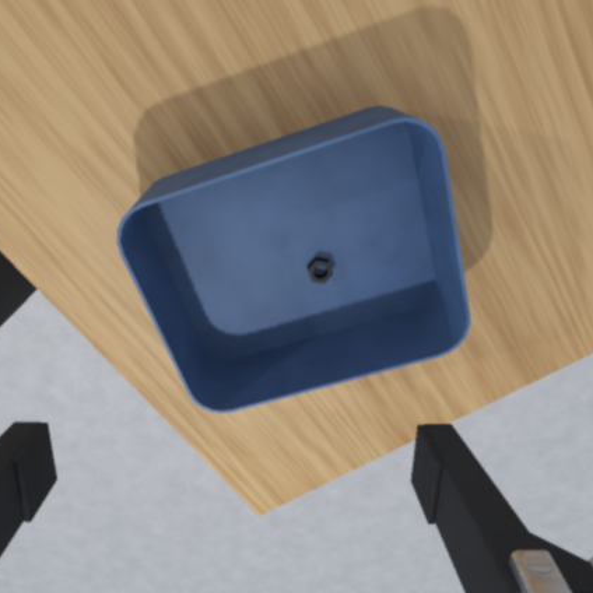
Is the nut seen at (325, 274) right of the gripper or left of it?
Right.
lateral/vertical alignment correction for the spot at (179, 7)
5.3 centimetres left, 16.5 centimetres up.
Horizontal and vertical move so the jaws point at the spot at (126, 120)?
9.9 centimetres left, 9.3 centimetres up.
Which way, up or down in the wrist camera picture, should the jaws move so they point straight at the spot at (330, 87)?
Up.
what's the forward distance to the nut seen at (325, 274) from the fingertips along the gripper's pointing direction
Around 30.3 centimetres.
Give me the fingertip distance to the bin seen at (262, 248).
Around 30.6 centimetres.
Teleop check — nudging the hand 40 centimetres forward, would it still be short of the spot at (330, 87)? Write 1 for yes and 0 for no.
0
how far is the spot at (179, 7) in front of gripper along the direction its pointing
Around 28.5 centimetres.
